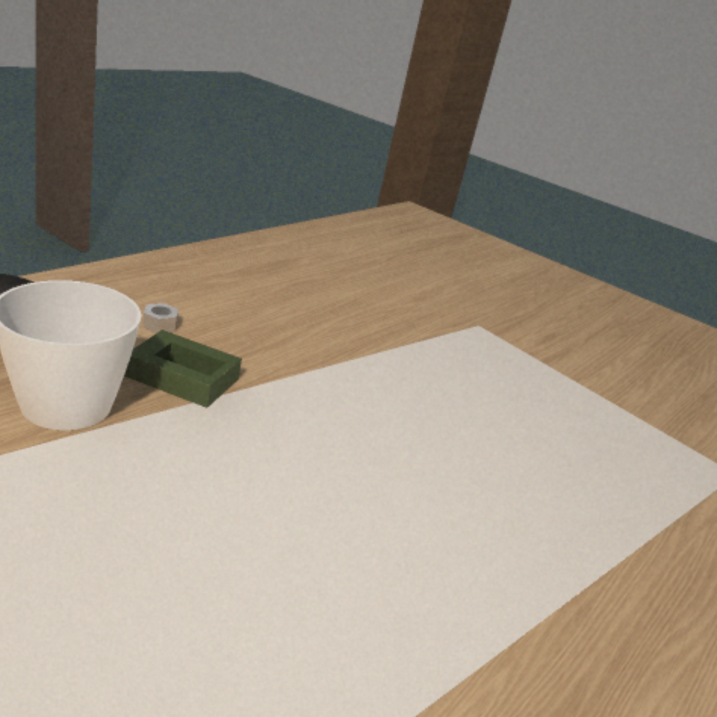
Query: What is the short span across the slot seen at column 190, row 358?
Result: 2.4 cm
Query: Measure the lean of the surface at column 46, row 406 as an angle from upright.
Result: 14 degrees
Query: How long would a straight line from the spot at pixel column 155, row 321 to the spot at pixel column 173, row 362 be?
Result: 5.2 cm
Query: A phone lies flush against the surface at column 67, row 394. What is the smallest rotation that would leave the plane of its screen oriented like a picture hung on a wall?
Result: 13 degrees
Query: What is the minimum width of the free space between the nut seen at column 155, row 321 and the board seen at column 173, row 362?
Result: 2.7 cm
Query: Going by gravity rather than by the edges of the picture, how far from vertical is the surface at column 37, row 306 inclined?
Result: 10 degrees
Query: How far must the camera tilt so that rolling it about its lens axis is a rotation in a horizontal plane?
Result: 62 degrees
